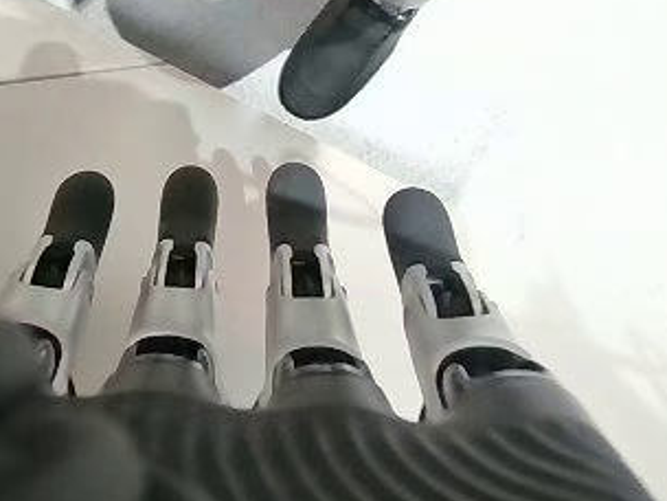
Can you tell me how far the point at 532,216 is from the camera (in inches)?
23.57

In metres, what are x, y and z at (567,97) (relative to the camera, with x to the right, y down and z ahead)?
(0.174, -0.120, 0.570)

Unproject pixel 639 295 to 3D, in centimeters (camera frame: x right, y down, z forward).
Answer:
(23.0, 2.9, 61.8)

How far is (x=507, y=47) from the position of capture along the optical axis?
1.825 feet

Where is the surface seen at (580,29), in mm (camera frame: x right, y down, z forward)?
(180, -168, 554)

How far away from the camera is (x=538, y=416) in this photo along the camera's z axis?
3.21 inches

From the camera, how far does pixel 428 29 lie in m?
0.549

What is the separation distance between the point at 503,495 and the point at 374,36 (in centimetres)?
48.5

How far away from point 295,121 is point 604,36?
235 mm

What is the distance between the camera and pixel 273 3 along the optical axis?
20.66 inches

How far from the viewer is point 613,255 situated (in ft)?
2.002

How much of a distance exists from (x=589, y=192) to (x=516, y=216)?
55mm

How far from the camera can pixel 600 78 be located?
567mm

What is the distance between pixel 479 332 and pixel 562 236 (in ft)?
1.747

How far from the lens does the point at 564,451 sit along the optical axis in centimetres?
7.5

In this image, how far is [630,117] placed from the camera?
0.577 meters
